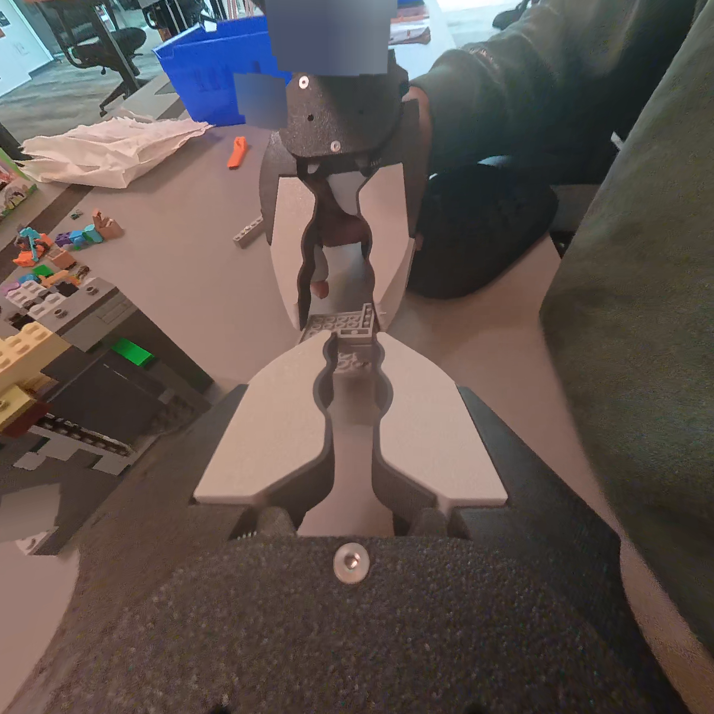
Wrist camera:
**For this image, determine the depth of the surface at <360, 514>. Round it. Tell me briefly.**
Roughly 17cm from the viewpoint.

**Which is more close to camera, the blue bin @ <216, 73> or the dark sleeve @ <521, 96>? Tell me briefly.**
The dark sleeve is closer to the camera.

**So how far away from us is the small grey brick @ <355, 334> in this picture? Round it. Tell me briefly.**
Somewhere near 14cm.

